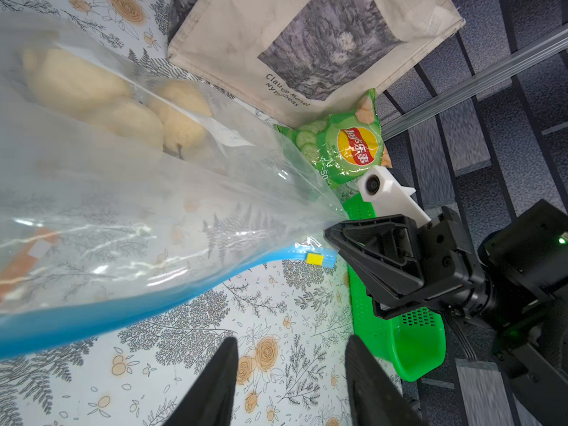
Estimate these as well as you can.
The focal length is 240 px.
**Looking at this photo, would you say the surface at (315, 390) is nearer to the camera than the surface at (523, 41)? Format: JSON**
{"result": true}

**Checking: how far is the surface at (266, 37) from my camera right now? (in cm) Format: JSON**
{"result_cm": 32.6}

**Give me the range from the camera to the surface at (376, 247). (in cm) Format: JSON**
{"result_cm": 21.0}

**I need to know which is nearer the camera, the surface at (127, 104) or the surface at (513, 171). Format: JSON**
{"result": "surface at (127, 104)"}

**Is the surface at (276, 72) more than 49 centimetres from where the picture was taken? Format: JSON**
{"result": false}

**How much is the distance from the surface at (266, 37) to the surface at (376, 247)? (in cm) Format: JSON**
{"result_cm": 29.7}

